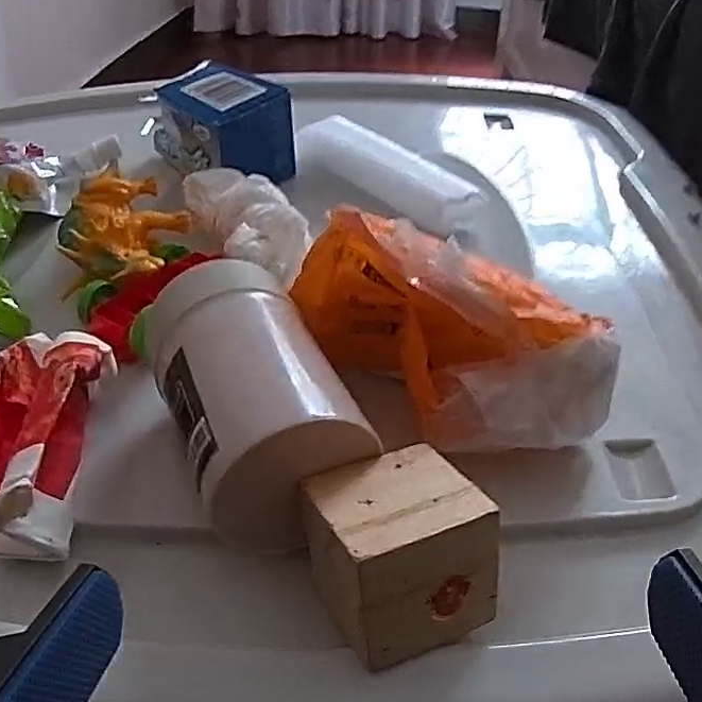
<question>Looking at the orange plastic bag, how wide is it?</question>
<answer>50 mm</answer>
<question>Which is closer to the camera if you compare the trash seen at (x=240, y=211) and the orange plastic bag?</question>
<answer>Looks like the orange plastic bag.</answer>
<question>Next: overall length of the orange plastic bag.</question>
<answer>My estimate is 105 mm.</answer>
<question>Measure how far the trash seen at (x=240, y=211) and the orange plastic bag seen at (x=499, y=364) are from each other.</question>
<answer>It comes to 145 mm.</answer>
